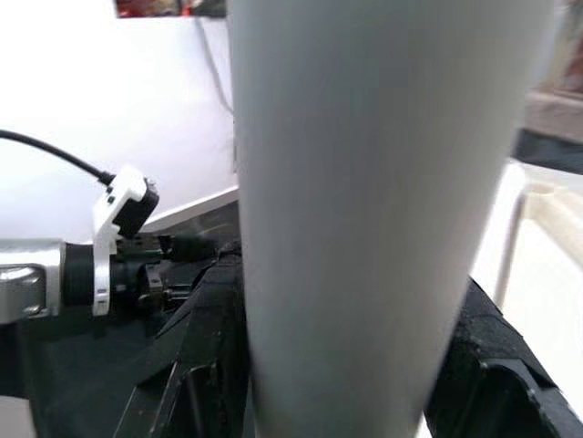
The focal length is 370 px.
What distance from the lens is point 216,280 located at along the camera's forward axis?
7.5 cm

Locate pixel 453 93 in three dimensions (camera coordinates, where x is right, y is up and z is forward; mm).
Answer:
(21, 16, 47)

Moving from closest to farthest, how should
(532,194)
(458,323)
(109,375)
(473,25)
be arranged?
(473,25) < (458,323) < (109,375) < (532,194)

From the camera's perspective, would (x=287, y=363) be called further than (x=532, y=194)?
No

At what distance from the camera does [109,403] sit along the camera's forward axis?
242mm

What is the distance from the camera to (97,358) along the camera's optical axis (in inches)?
10.58

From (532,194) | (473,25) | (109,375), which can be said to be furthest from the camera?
(532,194)

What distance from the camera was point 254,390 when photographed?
71 mm

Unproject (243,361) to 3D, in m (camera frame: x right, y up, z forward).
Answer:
(-0.009, -0.028, 0.070)

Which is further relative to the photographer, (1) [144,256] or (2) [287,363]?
(1) [144,256]

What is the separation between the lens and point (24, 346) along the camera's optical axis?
27.8 cm

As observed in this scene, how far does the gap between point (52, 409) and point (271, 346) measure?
25.7 cm

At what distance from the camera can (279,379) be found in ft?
0.212

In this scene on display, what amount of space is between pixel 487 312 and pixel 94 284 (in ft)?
0.951

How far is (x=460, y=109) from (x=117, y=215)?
0.305 metres

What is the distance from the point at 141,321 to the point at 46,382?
0.071 m

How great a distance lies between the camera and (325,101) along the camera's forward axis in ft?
0.160

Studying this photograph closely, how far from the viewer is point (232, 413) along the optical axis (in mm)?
64

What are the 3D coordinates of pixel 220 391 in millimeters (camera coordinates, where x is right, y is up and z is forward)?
(-12, -29, 60)

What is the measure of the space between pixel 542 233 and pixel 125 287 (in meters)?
0.402

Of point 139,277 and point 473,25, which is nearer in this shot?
point 473,25

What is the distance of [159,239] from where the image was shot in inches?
13.44

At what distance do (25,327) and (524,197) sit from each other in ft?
1.662
